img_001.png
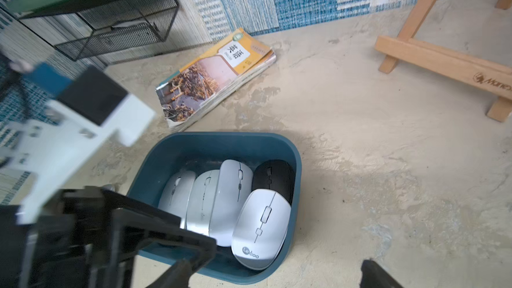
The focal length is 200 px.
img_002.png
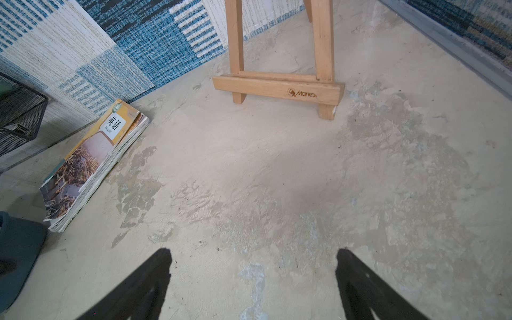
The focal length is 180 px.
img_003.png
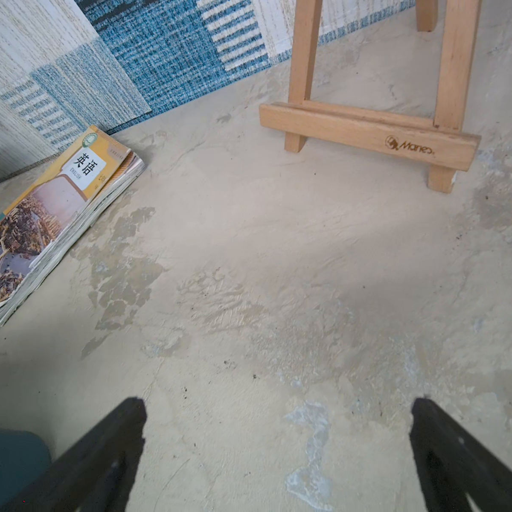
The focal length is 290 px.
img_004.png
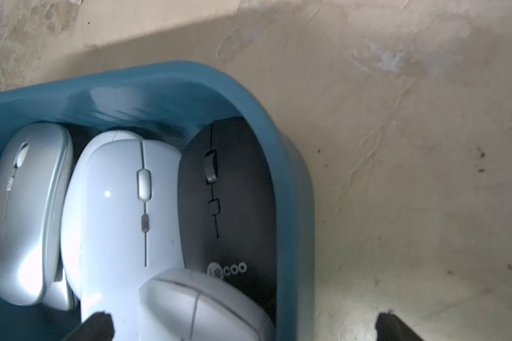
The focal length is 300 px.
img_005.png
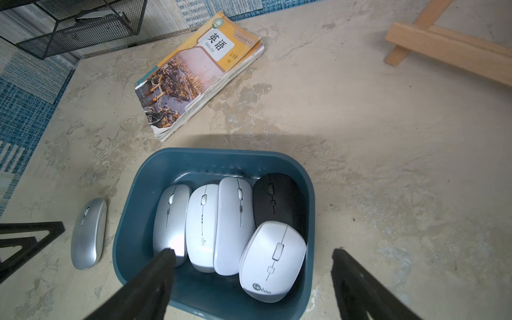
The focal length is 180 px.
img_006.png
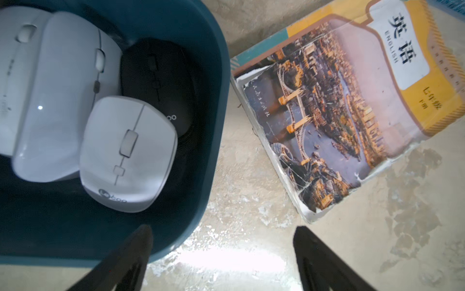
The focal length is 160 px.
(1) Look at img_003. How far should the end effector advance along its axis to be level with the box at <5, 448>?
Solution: 8 cm
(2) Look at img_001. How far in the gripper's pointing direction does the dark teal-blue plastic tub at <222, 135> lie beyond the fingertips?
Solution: 21 cm
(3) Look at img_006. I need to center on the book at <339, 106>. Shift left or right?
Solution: right
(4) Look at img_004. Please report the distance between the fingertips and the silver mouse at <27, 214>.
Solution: 14 cm
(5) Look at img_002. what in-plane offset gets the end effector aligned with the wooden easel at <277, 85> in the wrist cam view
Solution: right: 3 cm, up: 6 cm
